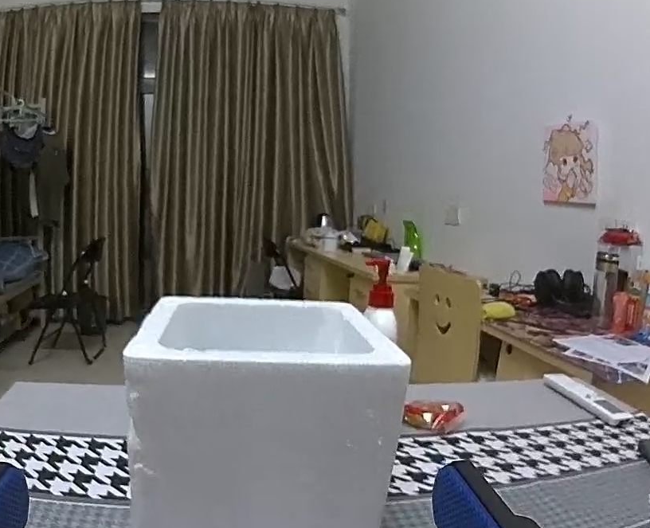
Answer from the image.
Which of the two, the cluttered desk at <616, 341> or the spot at pixel <330, 1>, is further from the camera? Answer: the spot at pixel <330, 1>
From this vantage point, how far off is the spot at pixel <452, 29> in cm? Don't use digits. Answer: two hundred forty-six centimetres
The spot at pixel <271, 260> closer than the white foam box at <264, 436>? Reply YES or NO. Answer: NO
Is it the spot at pixel <355, 75> or the spot at pixel <538, 338> that's closer to the camera? Answer: the spot at pixel <538, 338>
Compute the norm of the vector from the white foam box at <264, 436> to the cluttered desk at <616, 341>. Use cm. Don't use digits. Answer: one hundred sixteen centimetres
Can you estimate how far the spot at pixel <247, 154> is from the spot at pixel <452, 29> in cm? Don't use digits. Answer: two hundred four centimetres
Depth reading at the spot at pixel <247, 154> in cm? Don't use digits. Answer: three hundred ninety-two centimetres
